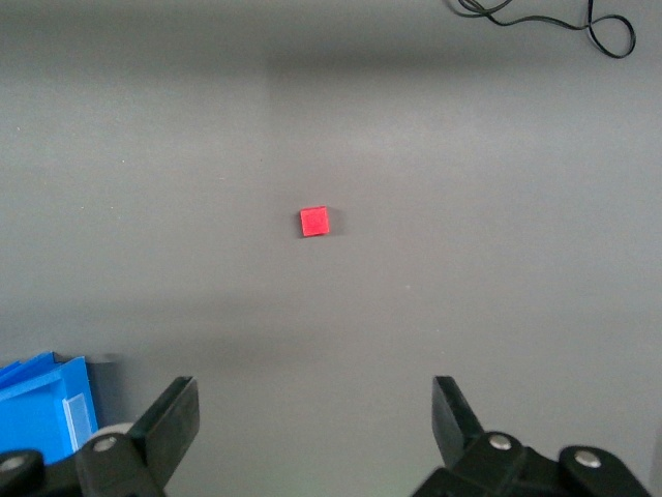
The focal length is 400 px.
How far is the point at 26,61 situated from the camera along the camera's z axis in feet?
1.790

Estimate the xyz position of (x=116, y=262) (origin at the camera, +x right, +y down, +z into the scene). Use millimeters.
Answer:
(-326, 19, 597)

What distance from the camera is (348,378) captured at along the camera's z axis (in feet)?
2.100

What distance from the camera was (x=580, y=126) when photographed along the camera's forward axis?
58.4cm

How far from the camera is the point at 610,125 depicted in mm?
585

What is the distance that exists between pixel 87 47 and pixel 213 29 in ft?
0.574

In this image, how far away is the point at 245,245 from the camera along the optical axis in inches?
23.55

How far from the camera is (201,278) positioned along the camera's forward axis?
60.5cm

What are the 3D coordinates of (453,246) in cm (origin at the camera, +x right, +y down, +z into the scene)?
(18.2, -0.5, 60.8)

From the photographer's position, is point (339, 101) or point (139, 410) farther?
point (139, 410)

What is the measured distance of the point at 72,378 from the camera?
56.8 cm

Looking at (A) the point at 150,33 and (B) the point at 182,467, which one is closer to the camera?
(A) the point at 150,33

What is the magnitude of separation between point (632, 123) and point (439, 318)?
0.405 metres

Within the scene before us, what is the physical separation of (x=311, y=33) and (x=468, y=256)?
393 millimetres

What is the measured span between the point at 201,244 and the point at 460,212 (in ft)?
1.282

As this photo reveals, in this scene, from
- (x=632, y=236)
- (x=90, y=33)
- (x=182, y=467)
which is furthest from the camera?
(x=182, y=467)

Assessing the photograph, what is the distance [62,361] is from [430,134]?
2.171 feet

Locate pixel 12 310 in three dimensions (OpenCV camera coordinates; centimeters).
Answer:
(-48.9, 9.1, 60.4)

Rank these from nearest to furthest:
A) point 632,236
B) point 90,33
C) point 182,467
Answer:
1. point 90,33
2. point 632,236
3. point 182,467

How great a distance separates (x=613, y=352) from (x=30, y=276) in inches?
36.37

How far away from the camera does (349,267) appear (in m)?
0.609

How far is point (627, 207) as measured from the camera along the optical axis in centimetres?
60.6

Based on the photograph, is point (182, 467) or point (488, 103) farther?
point (182, 467)
